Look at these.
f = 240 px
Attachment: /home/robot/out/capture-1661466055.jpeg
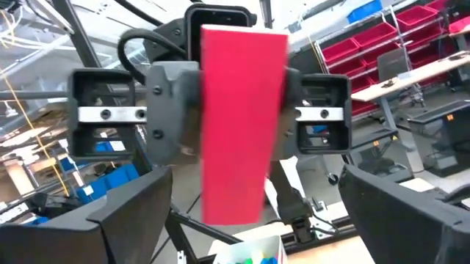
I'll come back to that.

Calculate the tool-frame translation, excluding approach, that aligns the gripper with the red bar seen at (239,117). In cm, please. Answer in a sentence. That's 0.9 centimetres left and 3.1 centimetres up.
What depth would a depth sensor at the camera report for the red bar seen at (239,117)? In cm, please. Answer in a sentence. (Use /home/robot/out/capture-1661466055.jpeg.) That's 8.4 centimetres.
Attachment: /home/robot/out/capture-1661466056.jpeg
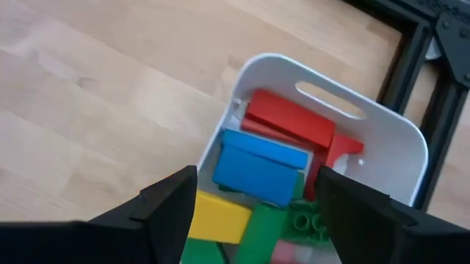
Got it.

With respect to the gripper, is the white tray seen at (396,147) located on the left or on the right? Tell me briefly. Right, that's it.
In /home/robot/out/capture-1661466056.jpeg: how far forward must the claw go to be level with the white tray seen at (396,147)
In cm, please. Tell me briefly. Roughly 6.6 centimetres ahead of the tips.
